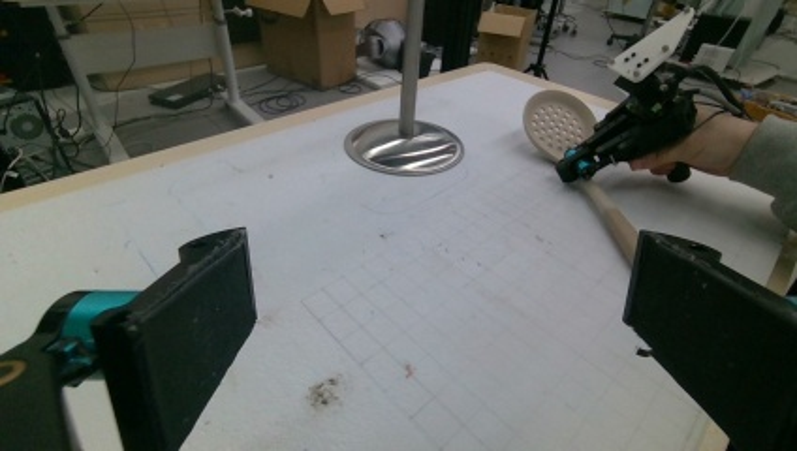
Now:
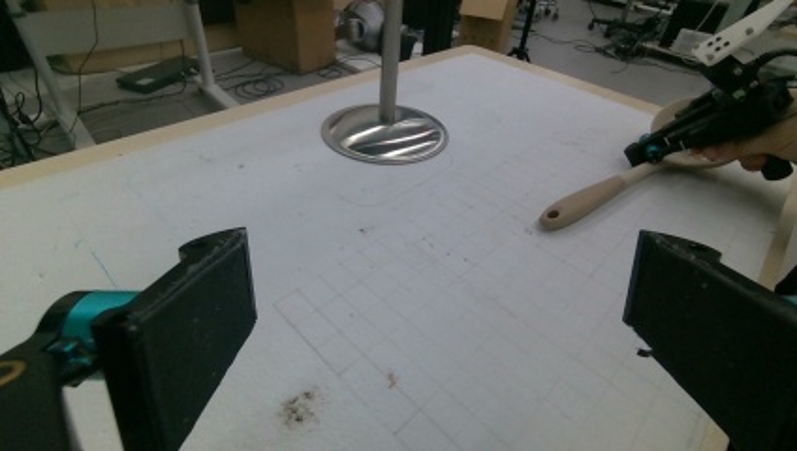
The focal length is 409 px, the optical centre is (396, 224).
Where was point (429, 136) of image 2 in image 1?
[446, 149]
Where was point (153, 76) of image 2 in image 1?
[182, 92]
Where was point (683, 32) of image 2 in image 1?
[704, 47]
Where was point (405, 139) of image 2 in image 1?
[422, 153]
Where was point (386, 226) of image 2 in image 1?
[404, 232]
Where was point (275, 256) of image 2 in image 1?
[302, 258]
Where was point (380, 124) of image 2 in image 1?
[400, 138]
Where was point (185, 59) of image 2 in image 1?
[212, 76]
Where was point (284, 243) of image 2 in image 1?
[311, 246]
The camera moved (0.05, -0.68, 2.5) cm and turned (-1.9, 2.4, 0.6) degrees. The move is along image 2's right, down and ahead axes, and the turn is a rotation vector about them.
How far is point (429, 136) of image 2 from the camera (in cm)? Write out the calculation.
Same point in image 1: (446, 149)
Lens distortion: small
With the camera's turn undone = (446, 149) rotated by (1.9, -2.4, -0.6) degrees = (428, 135)
Shift in x = 428 - 429 = -1 px, too small to triangulate
Depth: about 47.7 cm
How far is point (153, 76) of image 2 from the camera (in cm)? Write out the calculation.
Same point in image 1: (182, 92)
Lens distortion: small
With the camera's turn undone = (182, 92) rotated by (1.9, -2.4, -0.6) degrees = (156, 76)
Shift in x = 156 - 153 = 3 px, too small to triangulate
Depth: about 195.2 cm
